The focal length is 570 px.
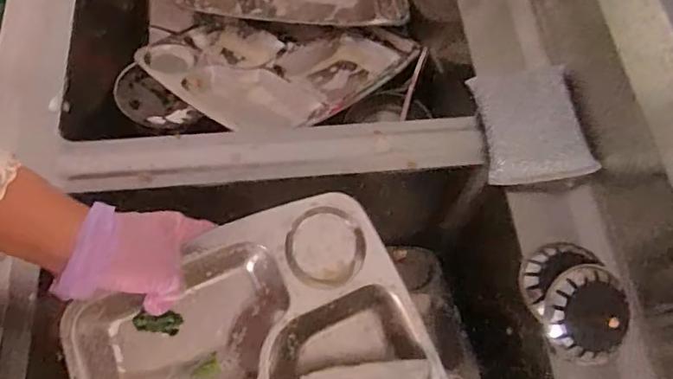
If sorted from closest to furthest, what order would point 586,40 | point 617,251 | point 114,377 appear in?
point 114,377, point 617,251, point 586,40

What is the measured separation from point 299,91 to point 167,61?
16.9 centimetres

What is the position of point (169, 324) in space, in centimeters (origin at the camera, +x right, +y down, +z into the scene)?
(-12.6, 10.1, 42.9)

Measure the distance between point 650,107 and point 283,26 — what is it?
19.25 inches

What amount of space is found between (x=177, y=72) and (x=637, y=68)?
1.575ft

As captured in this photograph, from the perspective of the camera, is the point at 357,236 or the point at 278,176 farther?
the point at 278,176

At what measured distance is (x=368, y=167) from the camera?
52.4cm

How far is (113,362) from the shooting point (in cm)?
41.3

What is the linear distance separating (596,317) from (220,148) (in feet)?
1.147

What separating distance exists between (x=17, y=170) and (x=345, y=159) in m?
0.267

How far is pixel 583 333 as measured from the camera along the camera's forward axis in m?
0.442

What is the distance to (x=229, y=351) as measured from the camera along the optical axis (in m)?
0.436

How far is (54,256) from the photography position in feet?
1.171

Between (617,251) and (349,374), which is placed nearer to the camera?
(349,374)

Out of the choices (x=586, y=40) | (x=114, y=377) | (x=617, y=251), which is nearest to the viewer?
(x=114, y=377)

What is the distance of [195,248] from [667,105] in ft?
1.232

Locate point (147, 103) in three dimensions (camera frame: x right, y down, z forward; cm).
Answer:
(-25.0, -11.4, 75.5)

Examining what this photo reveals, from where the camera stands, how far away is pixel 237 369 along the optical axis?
427mm

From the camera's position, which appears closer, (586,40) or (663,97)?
(663,97)

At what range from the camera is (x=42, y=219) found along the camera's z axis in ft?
1.154

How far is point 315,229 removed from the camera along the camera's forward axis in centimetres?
44.2

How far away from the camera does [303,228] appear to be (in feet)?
1.441

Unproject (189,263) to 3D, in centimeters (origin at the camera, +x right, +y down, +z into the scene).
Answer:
(-11.0, 5.5, 42.7)
